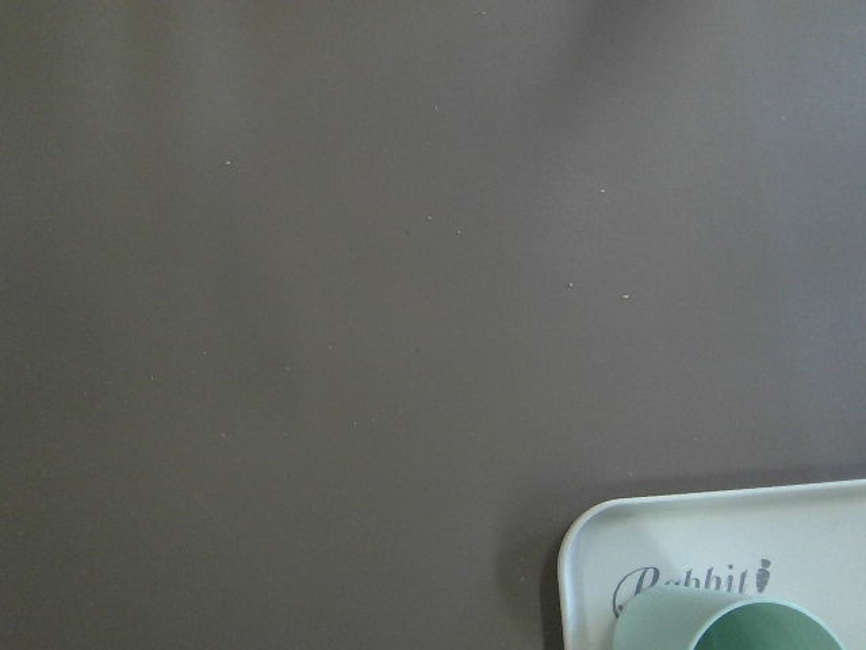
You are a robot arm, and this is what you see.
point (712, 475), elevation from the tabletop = 0.0 cm
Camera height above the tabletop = 31.9 cm
